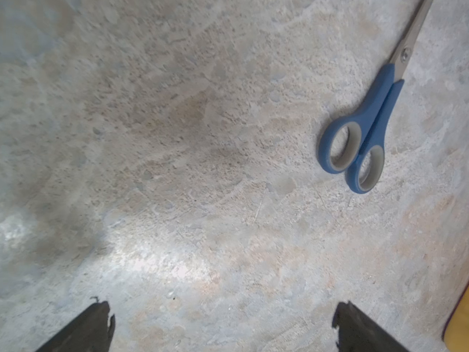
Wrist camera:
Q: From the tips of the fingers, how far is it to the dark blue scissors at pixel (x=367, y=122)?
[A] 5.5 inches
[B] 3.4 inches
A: A
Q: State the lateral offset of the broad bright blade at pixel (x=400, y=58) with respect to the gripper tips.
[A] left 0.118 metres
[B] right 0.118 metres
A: B
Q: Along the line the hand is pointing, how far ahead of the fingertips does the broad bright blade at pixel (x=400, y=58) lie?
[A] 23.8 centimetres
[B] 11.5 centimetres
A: B
